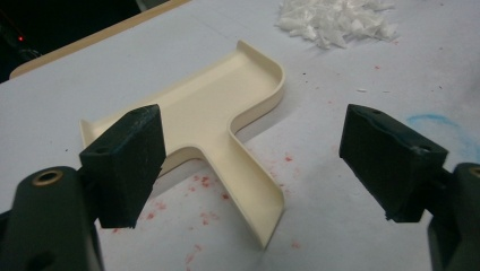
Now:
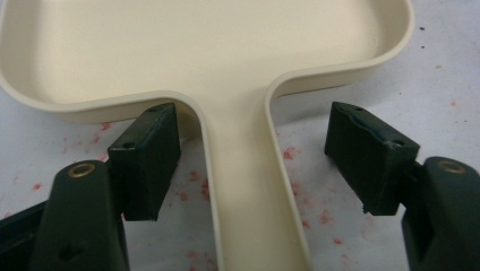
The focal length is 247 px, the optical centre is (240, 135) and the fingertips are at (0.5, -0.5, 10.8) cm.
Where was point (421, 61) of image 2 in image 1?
[307, 88]
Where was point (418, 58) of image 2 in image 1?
[305, 87]
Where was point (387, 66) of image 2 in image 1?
[289, 96]
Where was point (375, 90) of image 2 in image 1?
[285, 109]
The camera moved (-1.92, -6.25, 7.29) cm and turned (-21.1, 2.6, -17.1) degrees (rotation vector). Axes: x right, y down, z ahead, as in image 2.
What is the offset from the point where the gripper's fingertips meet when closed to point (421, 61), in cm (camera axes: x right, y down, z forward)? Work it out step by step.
Same point in image 1: (307, 88)
Lens distortion: small
Without the rotation = (307, 88) rotated by (21.1, -2.6, 17.1) degrees = (330, 9)
Disparity in x = 330 - 421 = -91 px
Pixels from centre = 330 - 240 = 90 px
Depth = (focal length · move right - pixels from centre · move ahead) / disparity = (247 · (-1.92) - 90 · 7.29) / (-91) = (-474.24 - 656.1) / (-91) = -1130.34 / (-91) = 12.4 cm
Right of the camera = (x - centre x) · depth / focal length = (421 - 240) · 12.4 / 247 = 9.1 cm
Down from the camera = (y - centre y) · depth / focal length = (61 - 135) · 12.4 / 247 = -3.7 cm
From the fingertips = (right, down, depth) - fingertips = (9.1, -3.7, 12.4) - (0.5, -0.5, 10.8) = (8.6, -3.2, 1.6) cm
Would the fingertips close on that exact spot? no
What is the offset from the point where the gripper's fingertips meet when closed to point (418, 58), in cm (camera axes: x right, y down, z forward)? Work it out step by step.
Same point in image 1: (305, 87)
Lens distortion: small
Without the rotation = (305, 87) rotated by (21.1, -2.6, 17.1) degrees = (328, 7)
Disparity in x = 328 - 418 = -90 px
Pixels from centre = 328 - 240 = 88 px
Depth = (focal length · move right - pixels from centre · move ahead) / disparity = (247 · (-1.92) - 88 · 7.29) / (-90) = (-474.24 - 641.52) / (-90) = -1115.76 / (-90) = 12.4 cm
Right of the camera ≈ 9.1 cm
Down from the camera ≈ -4.0 cm
From the fingertips = (right, down, depth) - fingertips = (9.1, -4.0, 12.4) - (0.5, -0.5, 10.8) = (8.6, -3.5, 1.6) cm
Would the fingertips close on that exact spot? no
